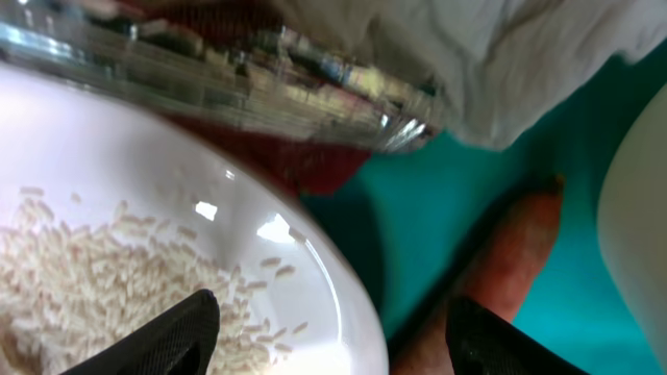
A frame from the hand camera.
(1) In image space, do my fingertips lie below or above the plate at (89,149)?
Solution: Below
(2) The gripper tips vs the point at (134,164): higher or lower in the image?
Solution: Lower
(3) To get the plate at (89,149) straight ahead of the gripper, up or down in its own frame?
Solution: Up
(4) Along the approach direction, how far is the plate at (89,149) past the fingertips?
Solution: ~0.5 in
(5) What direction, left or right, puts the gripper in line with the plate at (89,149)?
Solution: Left
